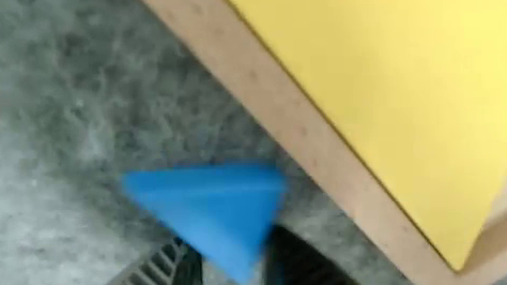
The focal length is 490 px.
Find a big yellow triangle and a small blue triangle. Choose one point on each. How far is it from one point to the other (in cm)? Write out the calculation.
Big yellow triangle: at (398, 69), depth ≈ 10.2 cm
Small blue triangle: at (208, 209), depth ≈ 11.6 cm
Offset in the image plane ≈ 5.1 cm
Depth offset = 11.6 − 10.2 = 1.4 cm
Distance = √(offset in the image plane² + depth offset²) = √(5.1² + 1.4²) = 5.3 cm
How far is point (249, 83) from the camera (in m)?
0.102
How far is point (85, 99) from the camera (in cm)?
11.1
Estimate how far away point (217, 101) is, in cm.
11.5
